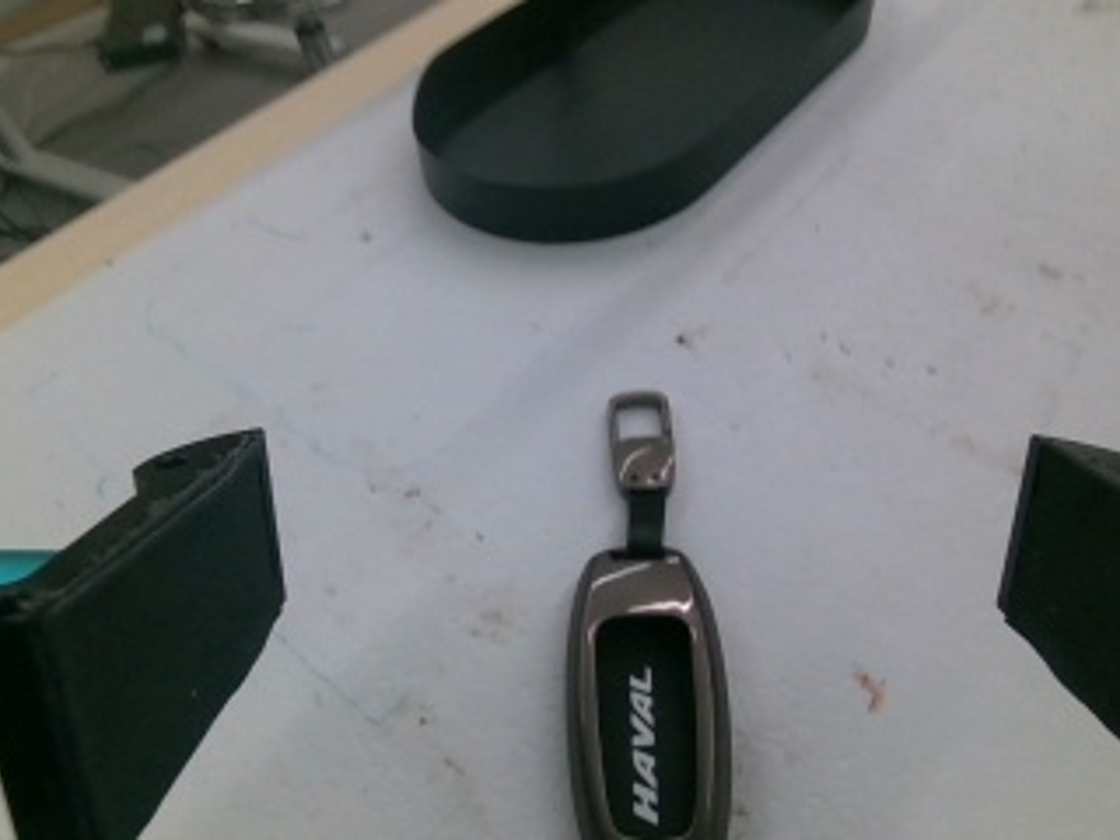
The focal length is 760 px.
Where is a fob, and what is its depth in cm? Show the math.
Pixel: (649, 691)
Opposite edges: (572, 616), (712, 616)
Size in pixels = 712 - 572 = 140 px
Physical size ≈ 3.8 cm
Depth = focal length · physical size / size in pixels = 760 · 3.8 / 140 = 20.6 cm
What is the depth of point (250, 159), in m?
0.427
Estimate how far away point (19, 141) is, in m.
1.506
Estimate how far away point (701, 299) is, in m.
0.305
